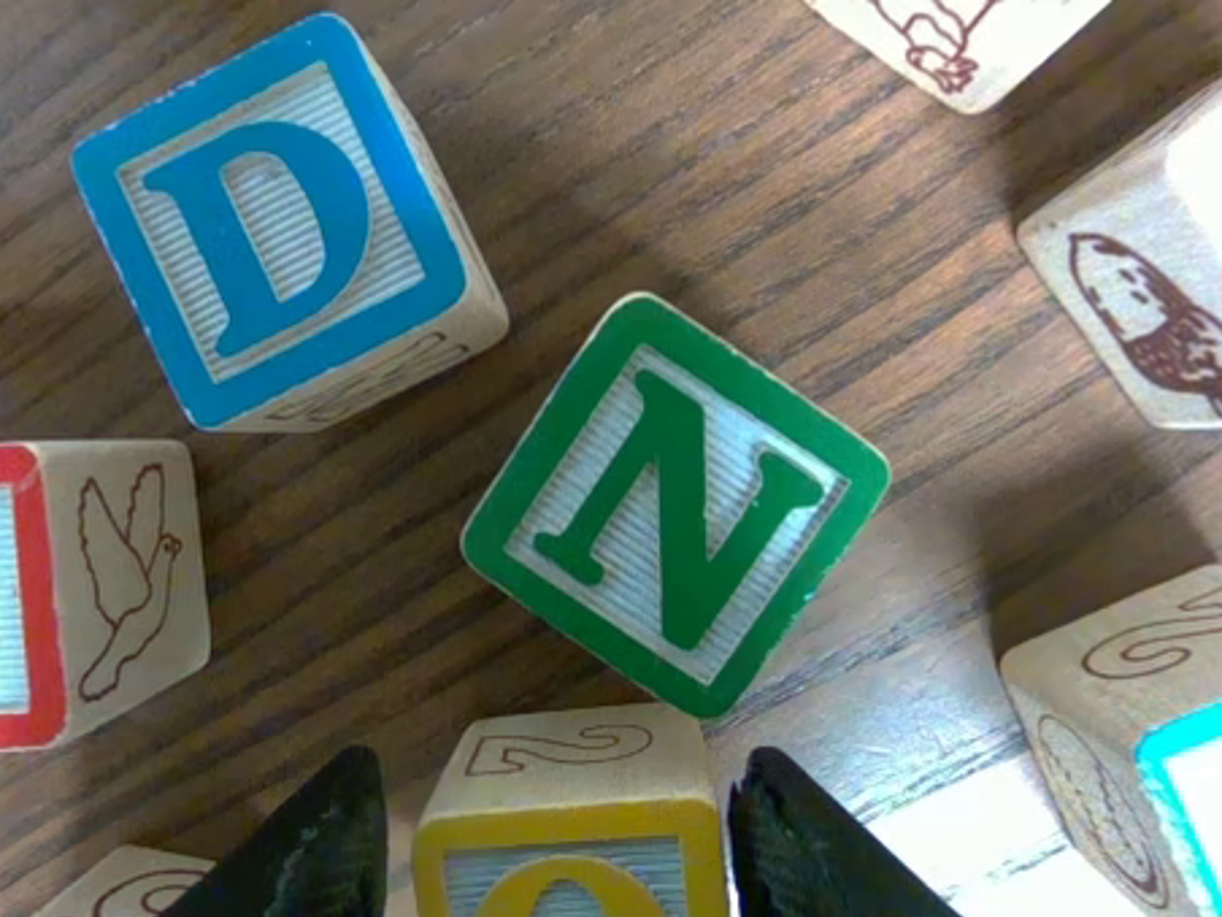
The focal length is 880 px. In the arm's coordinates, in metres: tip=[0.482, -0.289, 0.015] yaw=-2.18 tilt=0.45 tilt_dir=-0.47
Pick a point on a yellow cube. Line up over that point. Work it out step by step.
Yellow cube: pixel (566, 839)
Going straight down, the gripper lands at: (543, 798)
Offset right in the image: about 0.004 m
Offset up in the image: about 0.001 m
Image right, in the arm's axes = (cos(yaw), sin(yaw)) = (cos(-2.18), sin(-2.18)) = (-0.572, -0.820)
Image up, in the arm's axes = (-sin(yaw), cos(yaw)) = (0.820, -0.572)
Move = offset right * image right + offset up * image up = 0.004 * (-0.572, -0.820) + 0.001 * (0.820, -0.572) = (-0.001, -0.004) m
Target = tip + move = (0.482, -0.289) + (-0.001, -0.004) = (0.481, -0.293) m
Length of the move = sqrt((-0.001)^2 + (-0.004)^2) = 0.004 m
Lined up before moving (within 0.02 m)? 0.004 < 0.02, so yes
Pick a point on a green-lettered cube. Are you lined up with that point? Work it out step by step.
Green-lettered cube: pixel (682, 501)
Going straight down, the gripper lands at: (543, 798)
Offset right in the image: about 0.014 m
Offset up in the image: about 0.033 m
Image right, in the arm's axes = (cos(yaw), sin(yaw)) = (cos(-2.18), sin(-2.18)) = (-0.572, -0.820)
Image up, in the arm's axes = (-sin(yaw), cos(yaw)) = (0.820, -0.572)
Move = offset right * image right + offset up * image up = 0.014 * (-0.572, -0.820) + 0.033 * (0.820, -0.572) = (0.019, -0.030) m
Target = tip + move = (0.482, -0.289) + (0.019, -0.030) = (0.501, -0.319) m
Length of the move = sqrt(0.019^2 + (-0.030)^2) = 0.036 m
Lined up (within 0.02 m)? 0.036 >= 0.02, so no
